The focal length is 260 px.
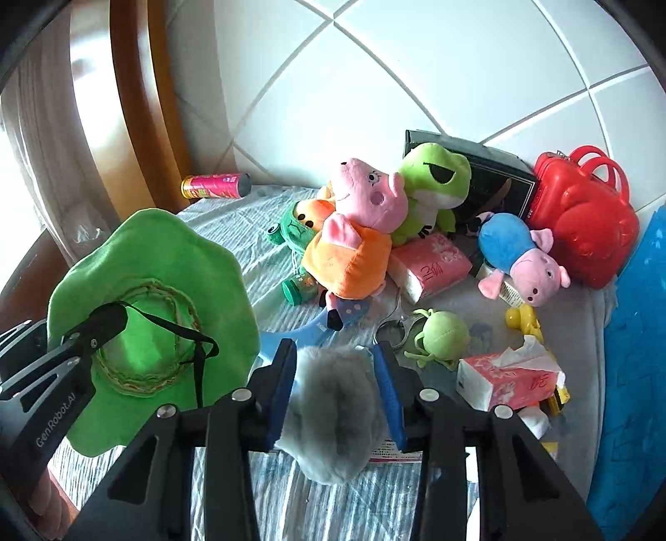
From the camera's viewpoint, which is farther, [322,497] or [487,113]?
[487,113]

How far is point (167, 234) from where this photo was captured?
0.16 m

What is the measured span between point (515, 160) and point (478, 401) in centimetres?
47.0

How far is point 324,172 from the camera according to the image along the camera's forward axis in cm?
61.0

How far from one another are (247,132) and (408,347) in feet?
2.05

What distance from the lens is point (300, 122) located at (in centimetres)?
52.0

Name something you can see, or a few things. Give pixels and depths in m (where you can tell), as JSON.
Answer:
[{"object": "grey furry plush", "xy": [335, 416]}, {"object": "pink can", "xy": [217, 185], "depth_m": 0.572}]

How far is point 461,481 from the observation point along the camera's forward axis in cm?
4.0

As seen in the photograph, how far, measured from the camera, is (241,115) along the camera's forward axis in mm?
525

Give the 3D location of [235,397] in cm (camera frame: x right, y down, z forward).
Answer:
(-3.2, 3.8, 7.4)

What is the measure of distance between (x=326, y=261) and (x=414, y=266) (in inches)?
4.93

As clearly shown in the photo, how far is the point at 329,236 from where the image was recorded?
0.32m

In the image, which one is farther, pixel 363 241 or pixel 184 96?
pixel 184 96

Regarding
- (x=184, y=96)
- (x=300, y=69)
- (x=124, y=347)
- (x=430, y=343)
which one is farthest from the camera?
(x=184, y=96)

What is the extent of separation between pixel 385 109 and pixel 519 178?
310 mm

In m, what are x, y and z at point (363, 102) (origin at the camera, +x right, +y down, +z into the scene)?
(0.066, -0.387, 0.452)

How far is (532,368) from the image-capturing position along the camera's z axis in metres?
0.21

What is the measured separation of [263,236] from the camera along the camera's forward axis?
497mm
